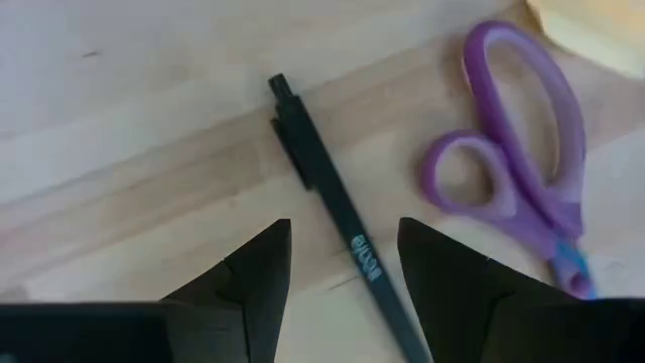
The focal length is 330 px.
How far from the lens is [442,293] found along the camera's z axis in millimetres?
80

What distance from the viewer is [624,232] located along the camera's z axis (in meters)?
0.161

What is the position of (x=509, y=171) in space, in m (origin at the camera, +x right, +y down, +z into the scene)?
(0.079, -0.004, 0.138)

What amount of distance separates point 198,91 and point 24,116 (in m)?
0.055

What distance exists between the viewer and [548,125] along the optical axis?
0.489 feet

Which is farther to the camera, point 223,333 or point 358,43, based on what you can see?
point 358,43

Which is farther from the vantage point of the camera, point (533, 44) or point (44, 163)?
point (533, 44)

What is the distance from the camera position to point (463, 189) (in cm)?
14.1

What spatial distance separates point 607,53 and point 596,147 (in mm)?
43

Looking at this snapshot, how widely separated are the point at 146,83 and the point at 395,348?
141mm

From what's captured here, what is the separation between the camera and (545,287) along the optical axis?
0.066 meters

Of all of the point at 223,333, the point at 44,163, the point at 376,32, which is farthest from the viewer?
the point at 376,32

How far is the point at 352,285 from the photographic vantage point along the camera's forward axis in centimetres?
13.3

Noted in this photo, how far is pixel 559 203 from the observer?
141 mm

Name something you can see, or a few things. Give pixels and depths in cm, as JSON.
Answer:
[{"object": "black pen", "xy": [325, 192], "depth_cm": 12.7}]

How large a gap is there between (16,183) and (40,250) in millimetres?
24

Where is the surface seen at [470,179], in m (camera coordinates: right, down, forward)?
(0.064, -0.001, 0.142)

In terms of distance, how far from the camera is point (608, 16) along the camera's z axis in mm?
139
